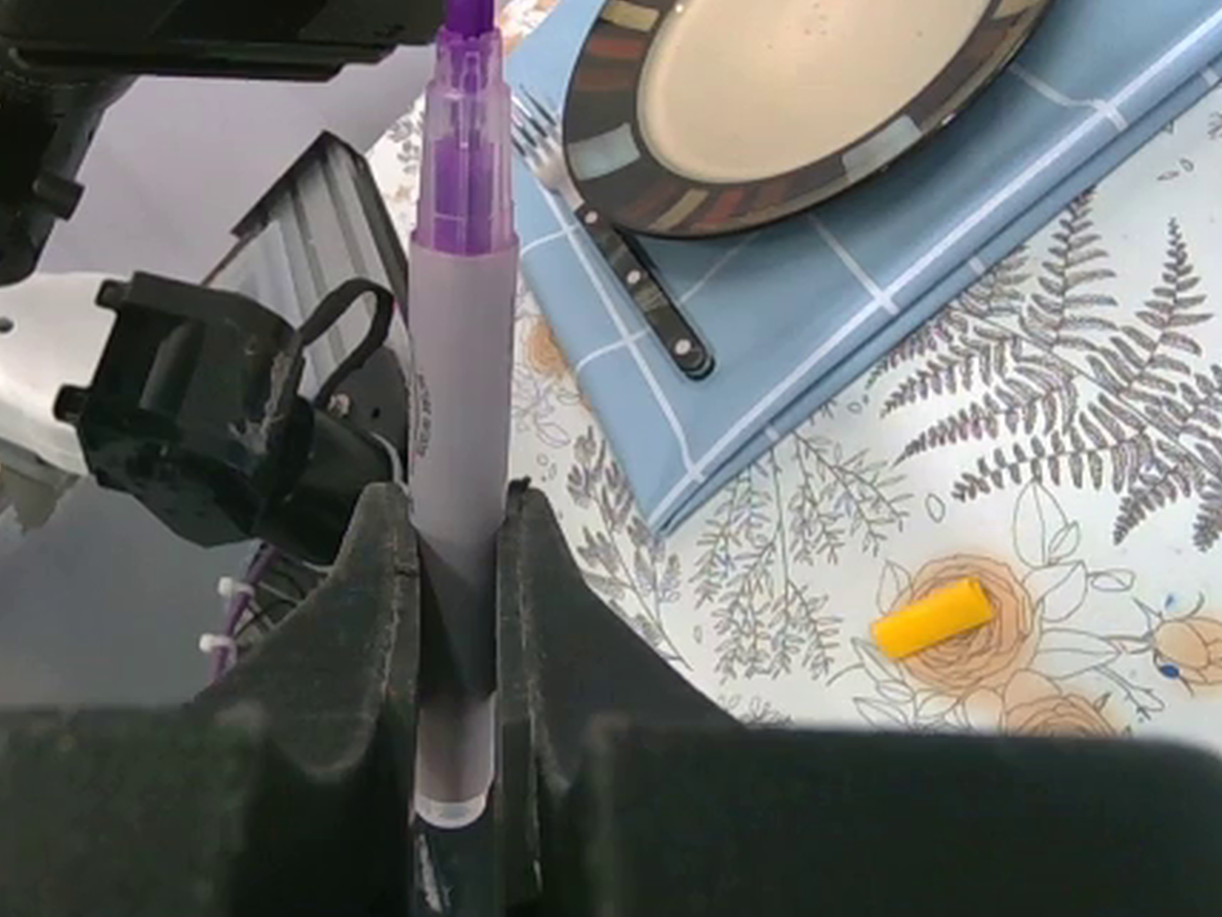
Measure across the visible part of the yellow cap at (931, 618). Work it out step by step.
Physical size ≈ 3.2 cm
Endpoints: (877, 642), (987, 595)
Size in the image = √((987 − 877)² + (642 − 595)²) = 120 px
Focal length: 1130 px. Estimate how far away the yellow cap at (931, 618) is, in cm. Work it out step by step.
Depth = focal length × physical size / size in the image = 1130 × 3.2 / 120 = 30.1 cm
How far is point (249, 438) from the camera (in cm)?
40.8
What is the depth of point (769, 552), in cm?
35.6
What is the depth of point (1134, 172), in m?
0.33
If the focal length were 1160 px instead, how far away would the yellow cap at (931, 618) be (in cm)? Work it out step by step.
Depth = focal length × physical size / size in the image = 1160 × 3.2 / 120 = 30.9 cm
